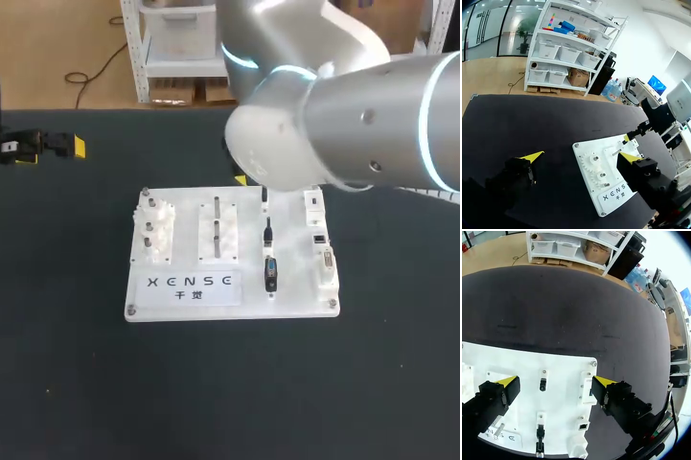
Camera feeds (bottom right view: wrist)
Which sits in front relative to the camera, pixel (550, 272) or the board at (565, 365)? The board at (565, 365).
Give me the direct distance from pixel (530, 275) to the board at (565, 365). 21.9cm.
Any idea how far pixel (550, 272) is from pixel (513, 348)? 19.9cm.
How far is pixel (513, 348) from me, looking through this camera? 15.1cm.
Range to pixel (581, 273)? 22.1cm.
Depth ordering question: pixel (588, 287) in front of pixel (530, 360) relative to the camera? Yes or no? No.
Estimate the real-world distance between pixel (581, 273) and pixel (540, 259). 122.6cm.
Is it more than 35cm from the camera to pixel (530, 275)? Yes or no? No.
